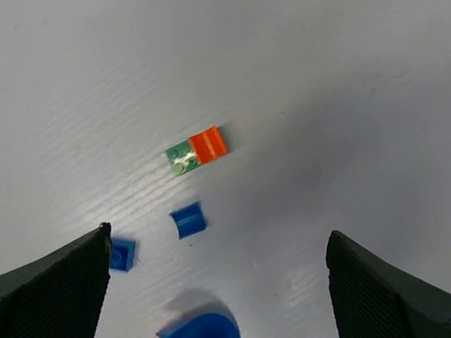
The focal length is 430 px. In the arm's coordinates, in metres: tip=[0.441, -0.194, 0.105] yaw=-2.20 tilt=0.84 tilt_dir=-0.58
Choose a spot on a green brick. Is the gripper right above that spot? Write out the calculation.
Green brick: at (181, 155)
Going straight down, the gripper lands at: (234, 210)
Gap right in the picture ~ -0.028 m
Gap up in the picture ~ 0.030 m
Picture right, in the arm's axes = (cos(yaw), sin(yaw)) = (cos(-2.20), sin(-2.20)) = (-0.589, -0.808)
Picture up, in the arm's axes = (-sin(yaw), cos(yaw)) = (0.808, -0.589)
Move = gap right * picture right + gap up * picture up = -0.028 * (-0.589, -0.808) + 0.030 * (0.808, -0.589) = (0.041, 0.005) m
New position = tip + move = (0.441, -0.194) + (0.041, 0.005) = (0.482, -0.189) m
Distance to move = sqrt(0.041**2 + 0.005**2) = 0.041 m
Lined up (within 0.02 m)? 0.041 >= 0.02, so no
